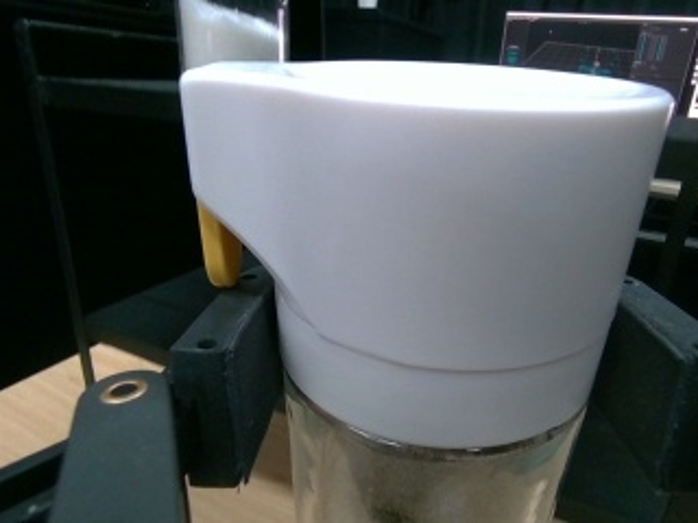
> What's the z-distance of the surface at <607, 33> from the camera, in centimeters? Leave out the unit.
169.1
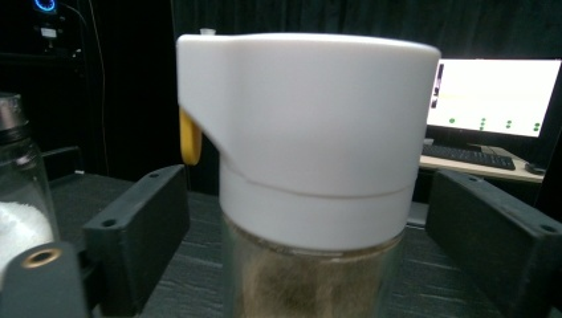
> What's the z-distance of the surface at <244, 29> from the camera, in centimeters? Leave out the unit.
222.6
